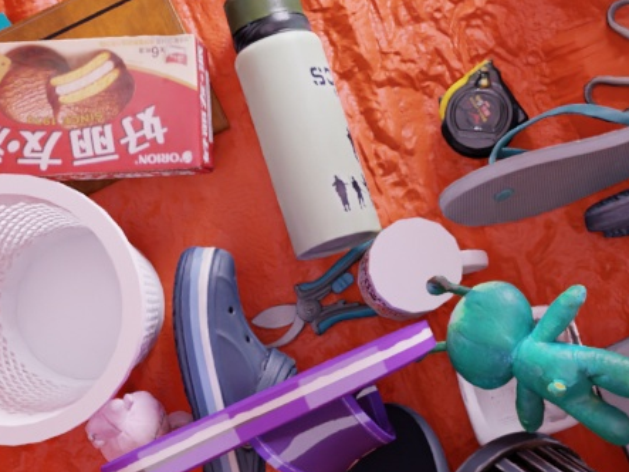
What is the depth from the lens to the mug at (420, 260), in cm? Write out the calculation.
Opposite edges: (369, 306), (452, 234)
Real size across the view ≈ 9.0 cm
Apparent size = sqrt((452 - 369)^2 + (306 - 234)^2) = 110 px
Focal length ≈ 1300 px
Depth = focal length * real size / apparent size = 1300 * 9.0 / 110 = 106.4 cm
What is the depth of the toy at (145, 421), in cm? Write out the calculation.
Opposite edges: (102, 456), (190, 414)
Real size across the view ≈ 8.1 cm
Apparent size = sqrt((190 - 102)^2 + (456 - 414)^2) = 98 px
Depth = focal length * real size / apparent size = 1300 * 8.1 / 98 = 107.4 cm
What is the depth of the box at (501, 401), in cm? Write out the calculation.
Opposite edges: (542, 305), (543, 433)
Real size across the view ≈ 10.3 cm
Apparent size = sqrt((543 - 542)^2 + (433 - 305)^2) = 128 px
Depth = focal length * real size / apparent size = 1300 * 10.3 / 128 = 104.6 cm
